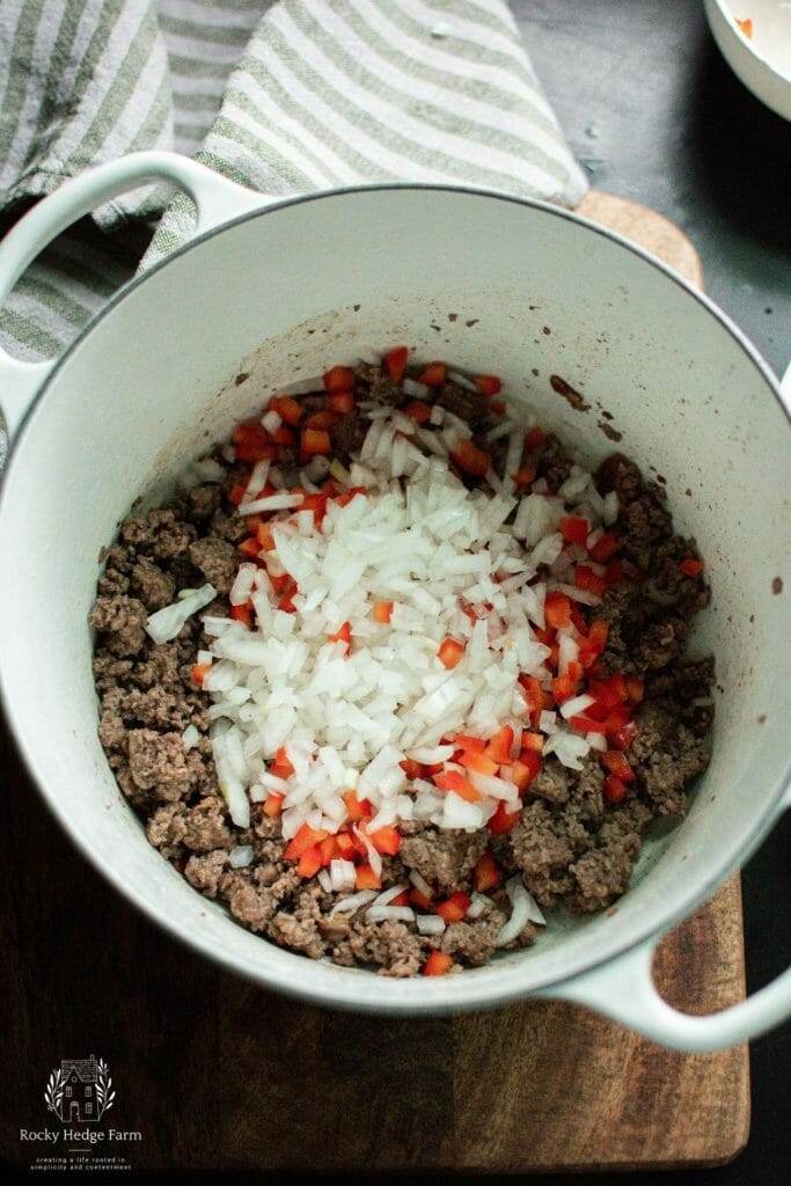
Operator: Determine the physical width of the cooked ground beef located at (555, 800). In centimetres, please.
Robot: approximately 19.9 cm
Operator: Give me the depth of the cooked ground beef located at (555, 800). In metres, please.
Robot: approximately 0.567 m
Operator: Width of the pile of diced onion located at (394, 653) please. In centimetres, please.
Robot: approximately 14.3 cm
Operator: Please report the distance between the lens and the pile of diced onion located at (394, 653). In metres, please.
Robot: approximately 0.582 m
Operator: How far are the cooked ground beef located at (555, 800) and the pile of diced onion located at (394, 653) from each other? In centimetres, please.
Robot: approximately 7.3 cm
